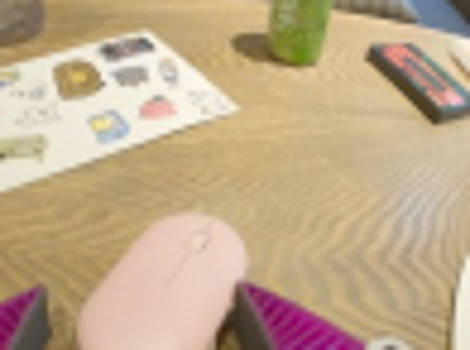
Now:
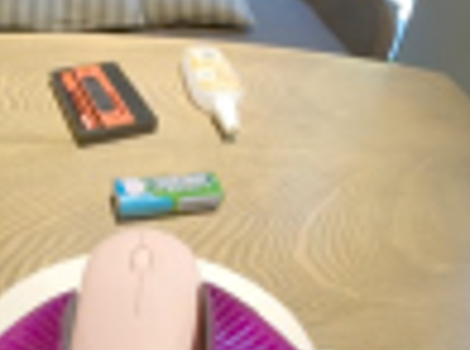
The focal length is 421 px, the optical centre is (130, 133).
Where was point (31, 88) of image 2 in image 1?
[353, 61]
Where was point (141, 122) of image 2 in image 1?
[468, 103]
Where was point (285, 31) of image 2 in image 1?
[442, 28]
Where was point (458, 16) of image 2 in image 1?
out of view
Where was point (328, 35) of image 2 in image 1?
out of view
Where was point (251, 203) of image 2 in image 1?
out of view
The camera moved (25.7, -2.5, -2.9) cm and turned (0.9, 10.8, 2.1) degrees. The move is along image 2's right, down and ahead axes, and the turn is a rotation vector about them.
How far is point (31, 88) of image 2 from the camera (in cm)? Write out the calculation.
Match in image 1: (353, 61)
Lens distortion: too large to triangulate
Depth ≈ 44.7 cm
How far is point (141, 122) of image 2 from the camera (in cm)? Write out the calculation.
Match in image 1: (468, 103)
Lens distortion: too large to triangulate
Depth ≈ 39.4 cm
